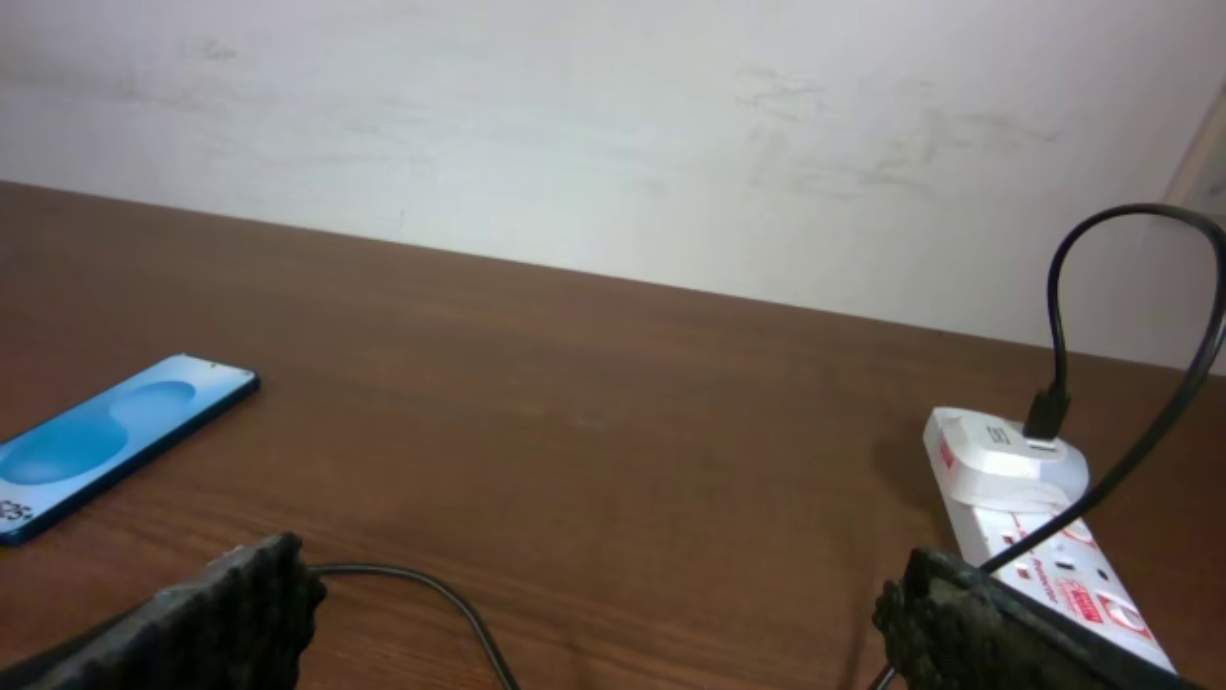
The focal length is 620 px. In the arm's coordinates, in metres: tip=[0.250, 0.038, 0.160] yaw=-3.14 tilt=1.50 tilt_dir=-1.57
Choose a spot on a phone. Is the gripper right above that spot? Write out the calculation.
Phone: pixel (66, 460)
Where the gripper would land: below the picture
Gap right in the picture: about -0.285 m
Gap up in the picture: about 0.194 m
Picture right, in the arm's axes = (cos(yaw), sin(yaw)) = (cos(-3.14), sin(-3.14)) = (-1.000, -0.002)
Picture up, in the arm's axes = (-sin(yaw), cos(yaw)) = (0.002, -1.000)
Move = gap right * picture right + gap up * picture up = -0.285 * (-1.000, -0.002) + 0.194 * (0.002, -1.000) = (0.285, -0.193) m
Target = tip + move = (0.250, 0.038) + (0.285, -0.193) = (0.535, -0.155) m
Distance to move = sqrt(0.285^2 + (-0.193)^2) = 0.344 m
Lined up (within 0.02 m)? 0.344 >= 0.02, so no
